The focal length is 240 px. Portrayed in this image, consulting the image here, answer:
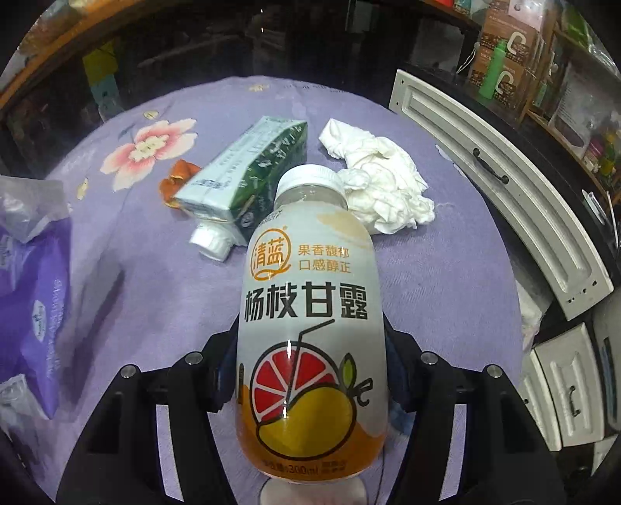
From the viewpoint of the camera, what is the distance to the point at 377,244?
0.564 ft

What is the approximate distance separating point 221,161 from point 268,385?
138mm

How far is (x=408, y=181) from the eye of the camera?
0.609ft

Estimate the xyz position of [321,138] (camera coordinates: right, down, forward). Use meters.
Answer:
(0.010, -0.111, 0.218)

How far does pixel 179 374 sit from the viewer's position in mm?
63

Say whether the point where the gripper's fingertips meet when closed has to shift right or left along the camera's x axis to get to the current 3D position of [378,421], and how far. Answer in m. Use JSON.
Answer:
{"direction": "right", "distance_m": 0.021}

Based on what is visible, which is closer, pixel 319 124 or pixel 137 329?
pixel 137 329

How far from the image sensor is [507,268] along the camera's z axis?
16.4 centimetres

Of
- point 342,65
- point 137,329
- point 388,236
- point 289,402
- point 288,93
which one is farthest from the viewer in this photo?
point 342,65

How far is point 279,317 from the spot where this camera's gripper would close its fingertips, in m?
0.059

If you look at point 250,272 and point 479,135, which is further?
point 479,135

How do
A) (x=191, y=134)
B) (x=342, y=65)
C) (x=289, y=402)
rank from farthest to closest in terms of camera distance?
(x=342, y=65)
(x=191, y=134)
(x=289, y=402)

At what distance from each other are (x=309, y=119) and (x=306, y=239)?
0.244 m

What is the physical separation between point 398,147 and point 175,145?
0.847ft

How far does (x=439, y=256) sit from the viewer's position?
16.8 cm

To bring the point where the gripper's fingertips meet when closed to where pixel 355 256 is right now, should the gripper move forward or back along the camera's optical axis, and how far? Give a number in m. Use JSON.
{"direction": "back", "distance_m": 0.041}

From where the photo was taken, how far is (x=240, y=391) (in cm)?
6.9

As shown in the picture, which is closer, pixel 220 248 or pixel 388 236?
pixel 220 248

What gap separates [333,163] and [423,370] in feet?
0.648

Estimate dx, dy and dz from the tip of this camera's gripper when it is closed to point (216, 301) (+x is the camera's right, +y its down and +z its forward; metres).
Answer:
(-0.062, -0.004, 0.014)

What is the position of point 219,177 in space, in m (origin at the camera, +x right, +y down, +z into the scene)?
(-0.057, -0.045, 0.135)

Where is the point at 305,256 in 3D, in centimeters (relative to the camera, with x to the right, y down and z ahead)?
(-0.2, 0.2, 8.3)

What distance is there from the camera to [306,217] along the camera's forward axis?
0.092m

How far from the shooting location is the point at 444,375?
2.45 inches

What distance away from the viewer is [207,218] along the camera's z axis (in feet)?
0.447

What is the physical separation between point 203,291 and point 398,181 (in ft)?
0.564

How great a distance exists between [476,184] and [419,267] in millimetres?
460
